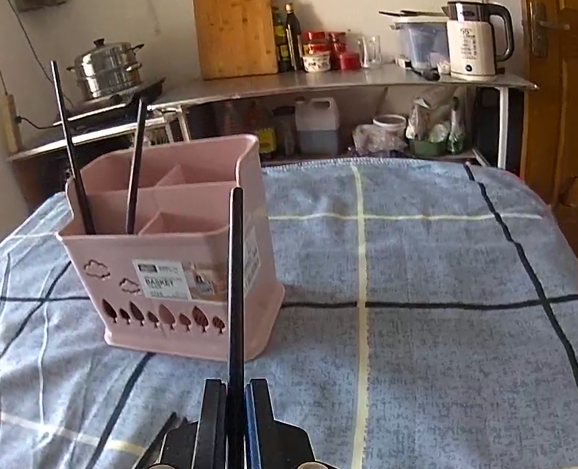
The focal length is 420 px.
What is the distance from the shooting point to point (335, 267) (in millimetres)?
376

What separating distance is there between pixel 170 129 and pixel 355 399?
45.12 inches

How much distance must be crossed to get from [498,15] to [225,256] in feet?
3.867

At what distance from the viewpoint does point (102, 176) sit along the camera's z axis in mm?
327

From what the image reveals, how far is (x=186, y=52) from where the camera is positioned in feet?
5.067

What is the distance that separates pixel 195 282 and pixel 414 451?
0.571ft

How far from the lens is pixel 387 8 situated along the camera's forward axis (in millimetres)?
1371

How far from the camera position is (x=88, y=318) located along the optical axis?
0.352m

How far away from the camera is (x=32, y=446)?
0.744ft

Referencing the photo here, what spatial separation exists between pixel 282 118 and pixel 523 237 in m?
1.253

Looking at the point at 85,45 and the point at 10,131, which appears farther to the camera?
the point at 85,45

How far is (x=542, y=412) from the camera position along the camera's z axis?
0.212 meters

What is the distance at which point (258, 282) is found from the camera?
0.987 feet

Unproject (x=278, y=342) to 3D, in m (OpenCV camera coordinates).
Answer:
(-0.007, 0.080, 0.303)

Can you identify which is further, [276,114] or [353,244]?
[276,114]

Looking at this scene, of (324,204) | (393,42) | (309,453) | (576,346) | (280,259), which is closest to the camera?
(309,453)

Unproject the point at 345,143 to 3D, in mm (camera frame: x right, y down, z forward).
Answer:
(221, -349, 1563)

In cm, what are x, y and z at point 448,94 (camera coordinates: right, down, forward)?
(57.1, -50.3, 134.3)

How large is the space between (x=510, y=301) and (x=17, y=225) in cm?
162.4

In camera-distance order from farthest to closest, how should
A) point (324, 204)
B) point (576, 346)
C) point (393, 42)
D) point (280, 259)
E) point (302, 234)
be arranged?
point (393, 42)
point (324, 204)
point (302, 234)
point (280, 259)
point (576, 346)

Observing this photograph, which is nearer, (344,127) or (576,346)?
(576,346)

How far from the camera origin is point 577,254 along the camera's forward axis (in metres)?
1.372

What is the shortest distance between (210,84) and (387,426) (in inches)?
55.10
